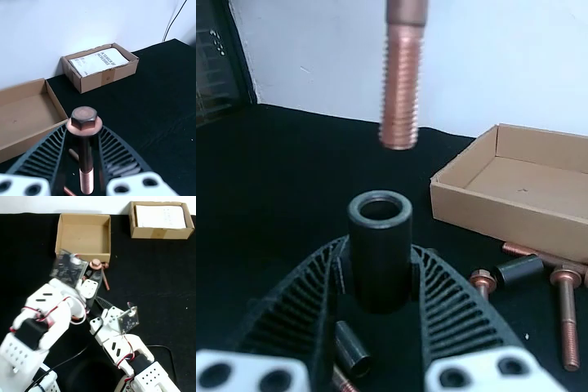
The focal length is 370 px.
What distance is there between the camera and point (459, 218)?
1.082 feet

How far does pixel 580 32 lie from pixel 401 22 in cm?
37.0

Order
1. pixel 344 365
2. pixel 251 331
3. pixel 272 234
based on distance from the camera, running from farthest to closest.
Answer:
pixel 272 234, pixel 344 365, pixel 251 331

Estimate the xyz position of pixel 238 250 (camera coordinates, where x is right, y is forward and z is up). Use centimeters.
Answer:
(-13.8, 33.8, -4.9)

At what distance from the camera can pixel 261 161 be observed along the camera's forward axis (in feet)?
1.636

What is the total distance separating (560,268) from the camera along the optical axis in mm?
259

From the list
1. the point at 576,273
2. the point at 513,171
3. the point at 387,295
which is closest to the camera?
the point at 387,295

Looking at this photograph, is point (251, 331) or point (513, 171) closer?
point (251, 331)

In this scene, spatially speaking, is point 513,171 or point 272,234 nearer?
point 272,234

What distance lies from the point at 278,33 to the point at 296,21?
0.054m

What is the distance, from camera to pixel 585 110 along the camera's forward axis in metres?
0.408

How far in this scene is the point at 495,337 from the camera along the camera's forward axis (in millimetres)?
84

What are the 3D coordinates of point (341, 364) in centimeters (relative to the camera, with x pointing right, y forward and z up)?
(-3.1, 22.6, -10.3)

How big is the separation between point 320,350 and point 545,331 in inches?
7.73

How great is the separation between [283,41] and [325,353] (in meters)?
0.642

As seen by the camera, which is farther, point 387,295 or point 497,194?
point 497,194

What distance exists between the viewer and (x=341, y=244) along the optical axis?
12.6 centimetres

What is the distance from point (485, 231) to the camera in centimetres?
31.8

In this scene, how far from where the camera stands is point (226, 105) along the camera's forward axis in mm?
715

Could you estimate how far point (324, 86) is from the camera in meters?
0.625

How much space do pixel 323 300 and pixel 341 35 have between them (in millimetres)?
532

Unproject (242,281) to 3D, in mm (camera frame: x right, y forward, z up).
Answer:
(-121, 303, -69)

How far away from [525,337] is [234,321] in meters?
0.200
